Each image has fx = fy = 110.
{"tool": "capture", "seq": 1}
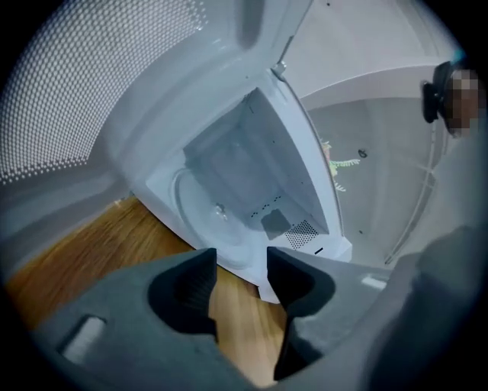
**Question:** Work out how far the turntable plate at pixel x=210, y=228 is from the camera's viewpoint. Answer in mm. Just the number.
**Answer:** 200

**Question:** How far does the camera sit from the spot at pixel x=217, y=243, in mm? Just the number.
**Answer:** 187

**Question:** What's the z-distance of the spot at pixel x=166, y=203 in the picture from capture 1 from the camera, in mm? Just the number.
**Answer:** 134

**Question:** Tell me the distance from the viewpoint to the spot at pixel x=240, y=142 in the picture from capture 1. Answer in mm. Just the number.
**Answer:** 330

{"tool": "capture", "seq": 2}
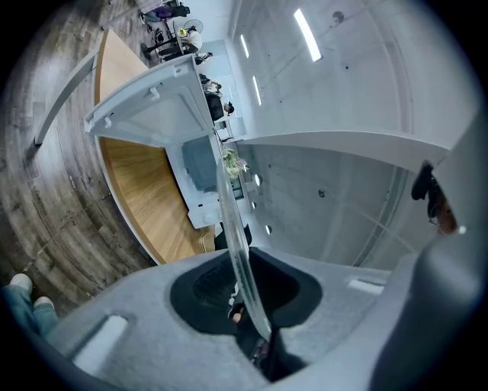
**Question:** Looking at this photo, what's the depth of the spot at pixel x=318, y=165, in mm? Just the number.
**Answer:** 2469

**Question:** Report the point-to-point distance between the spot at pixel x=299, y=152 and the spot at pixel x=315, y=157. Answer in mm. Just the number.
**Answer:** 543

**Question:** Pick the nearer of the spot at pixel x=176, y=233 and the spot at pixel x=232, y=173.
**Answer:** spot at pixel x=176, y=233

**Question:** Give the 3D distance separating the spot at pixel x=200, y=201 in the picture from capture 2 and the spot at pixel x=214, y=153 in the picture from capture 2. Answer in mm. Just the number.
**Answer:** 234

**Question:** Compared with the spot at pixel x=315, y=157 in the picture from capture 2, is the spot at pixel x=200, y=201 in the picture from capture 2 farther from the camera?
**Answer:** no

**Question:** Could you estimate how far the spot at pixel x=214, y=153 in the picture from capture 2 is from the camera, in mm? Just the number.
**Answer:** 477

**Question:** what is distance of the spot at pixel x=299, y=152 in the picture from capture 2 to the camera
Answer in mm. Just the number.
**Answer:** 2932

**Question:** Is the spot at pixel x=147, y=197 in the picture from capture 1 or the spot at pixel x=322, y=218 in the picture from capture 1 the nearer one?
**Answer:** spot at pixel x=147, y=197 in the picture from capture 1

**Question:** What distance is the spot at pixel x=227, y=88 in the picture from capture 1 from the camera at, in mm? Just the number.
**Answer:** 78

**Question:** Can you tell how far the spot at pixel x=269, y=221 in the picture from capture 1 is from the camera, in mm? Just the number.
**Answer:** 338

